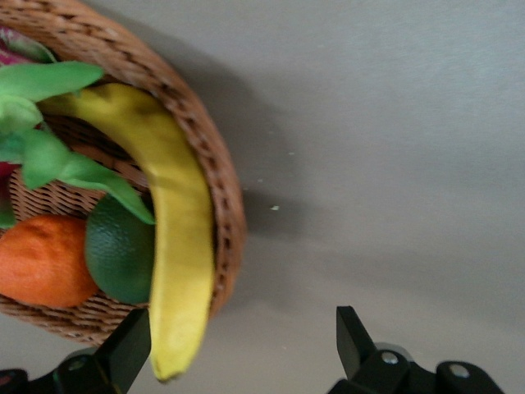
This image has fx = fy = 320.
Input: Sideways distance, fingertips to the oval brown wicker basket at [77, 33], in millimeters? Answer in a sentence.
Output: The sideways correction needed to align the end effector with the oval brown wicker basket at [77, 33] is 88mm to the left.
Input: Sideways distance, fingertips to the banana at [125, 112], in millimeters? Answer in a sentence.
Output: The sideways correction needed to align the end effector with the banana at [125, 112] is 72mm to the left.
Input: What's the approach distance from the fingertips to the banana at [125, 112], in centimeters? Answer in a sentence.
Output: Projected onto the approach axis, the distance from the fingertips to the banana at [125, 112] comes to 4cm.
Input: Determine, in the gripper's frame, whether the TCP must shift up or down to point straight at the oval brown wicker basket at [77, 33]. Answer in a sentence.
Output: In the end effector's frame, the vertical direction toward the oval brown wicker basket at [77, 33] is up.
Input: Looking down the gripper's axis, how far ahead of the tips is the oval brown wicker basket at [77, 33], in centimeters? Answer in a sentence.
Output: The approach-axis offset between the TCP and the oval brown wicker basket at [77, 33] is 2cm.
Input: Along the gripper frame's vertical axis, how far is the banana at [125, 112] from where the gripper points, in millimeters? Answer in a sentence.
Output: In gripper coordinates, the vertical correction needed to align with the banana at [125, 112] is 107mm up.
